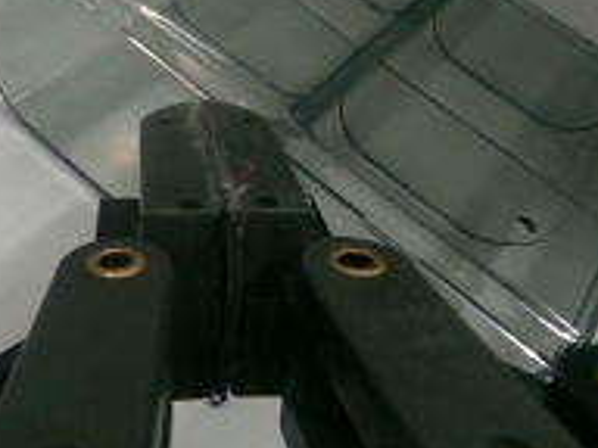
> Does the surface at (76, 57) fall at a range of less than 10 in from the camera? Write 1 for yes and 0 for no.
1
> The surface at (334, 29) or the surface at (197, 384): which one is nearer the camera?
surface at (197, 384)
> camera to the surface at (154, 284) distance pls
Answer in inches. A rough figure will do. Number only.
3
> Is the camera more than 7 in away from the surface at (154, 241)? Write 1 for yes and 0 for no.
0
